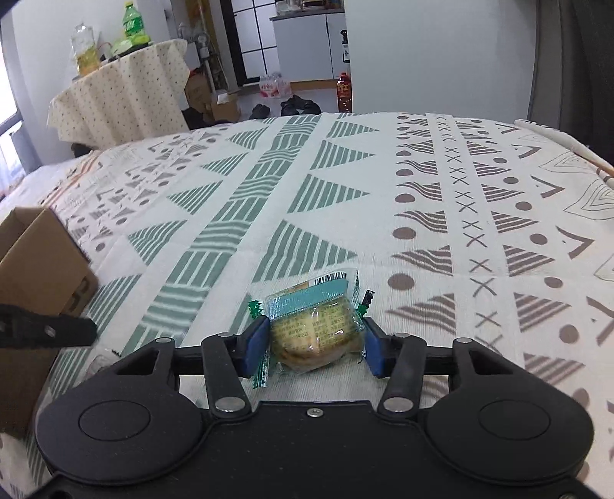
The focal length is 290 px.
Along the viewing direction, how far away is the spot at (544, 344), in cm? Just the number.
12.6
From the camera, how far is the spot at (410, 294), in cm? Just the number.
17.6
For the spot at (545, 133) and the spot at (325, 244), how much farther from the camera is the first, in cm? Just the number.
9.5
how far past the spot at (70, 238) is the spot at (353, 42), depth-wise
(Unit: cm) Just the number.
90.3
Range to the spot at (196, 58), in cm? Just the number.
225.5
